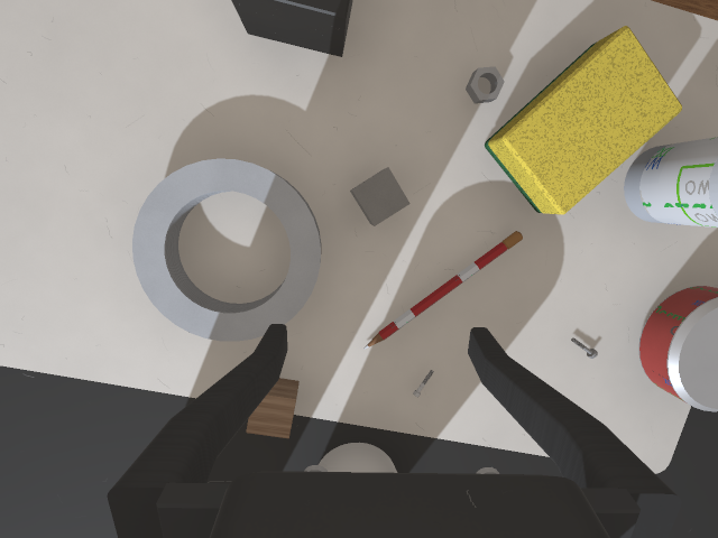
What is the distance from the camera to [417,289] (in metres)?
0.291

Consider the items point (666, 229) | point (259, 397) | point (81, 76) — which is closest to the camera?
point (259, 397)

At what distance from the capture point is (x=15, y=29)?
245 mm

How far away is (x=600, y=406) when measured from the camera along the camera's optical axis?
0.318 m

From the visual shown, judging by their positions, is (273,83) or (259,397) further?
(273,83)

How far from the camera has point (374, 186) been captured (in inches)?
9.88

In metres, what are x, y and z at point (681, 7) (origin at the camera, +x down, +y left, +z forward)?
(-0.499, -0.615, 0.787)

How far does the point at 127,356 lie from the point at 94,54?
19.4 cm

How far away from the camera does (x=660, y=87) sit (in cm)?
24.8

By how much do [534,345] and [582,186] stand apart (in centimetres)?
11.9

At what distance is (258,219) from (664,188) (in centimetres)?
25.7

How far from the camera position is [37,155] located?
25.8cm

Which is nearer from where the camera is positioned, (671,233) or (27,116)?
(27,116)

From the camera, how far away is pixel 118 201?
26.6cm

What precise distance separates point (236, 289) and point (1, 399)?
0.178 m

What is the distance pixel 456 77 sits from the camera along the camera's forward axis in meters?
0.269

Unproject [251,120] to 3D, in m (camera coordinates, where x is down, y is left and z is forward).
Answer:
(-0.095, 0.068, 0.264)
